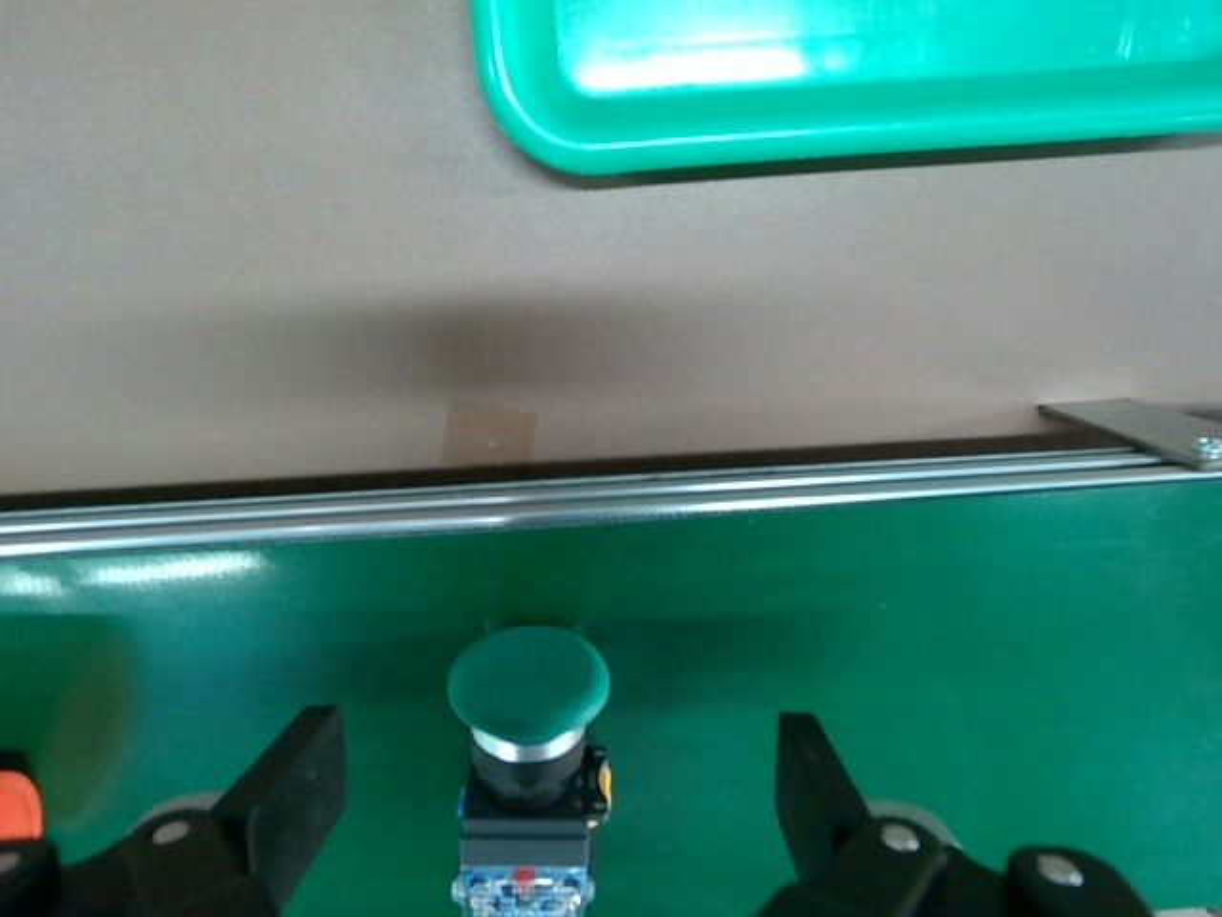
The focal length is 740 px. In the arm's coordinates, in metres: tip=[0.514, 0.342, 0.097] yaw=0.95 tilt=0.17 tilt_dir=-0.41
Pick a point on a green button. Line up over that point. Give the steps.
Green button: at (527, 686)
Going straight down, the gripper lands at: (568, 680)
Error right in the image: about -0.010 m
Error up in the image: about -0.003 m
Image right, in the arm's axes = (cos(yaw), sin(yaw)) = (cos(0.95), sin(0.95)) = (0.582, 0.813)
Image up, in the arm's axes = (-sin(yaw), cos(yaw)) = (-0.813, 0.582)
Move = error right * image right + error up * image up = -0.010 * (0.582, 0.813) + (-0.003) * (-0.813, 0.582) = (-0.003, -0.010) m
Goal = tip + move = (0.514, 0.342) + (-0.003, -0.010) = (0.511, 0.332) m
Distance to move = sqrt((-0.003)^2 + (-0.010)^2) = 0.010 m
Lined up before moving (within 0.02 m)? 0.010 < 0.02, so yes
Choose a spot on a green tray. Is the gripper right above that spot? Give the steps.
Green tray: at (608, 85)
Going straight down, the gripper lands at: (568, 680)
Error right in the image: about 0.015 m
Error up in the image: about 0.150 m
Image right, in the arm's axes = (cos(yaw), sin(yaw)) = (cos(0.95), sin(0.95)) = (0.582, 0.813)
Image up, in the arm's axes = (-sin(yaw), cos(yaw)) = (-0.813, 0.582)
Move = error right * image right + error up * image up = 0.015 * (0.582, 0.813) + 0.150 * (-0.813, 0.582) = (-0.113, 0.099) m
Goal = tip + move = (0.514, 0.342) + (-0.113, 0.099) = (0.401, 0.441) m
Distance to move = sqrt((-0.113)^2 + 0.099^2) = 0.150 m
Lined up (within 0.02 m)? 0.150 >= 0.02, so no
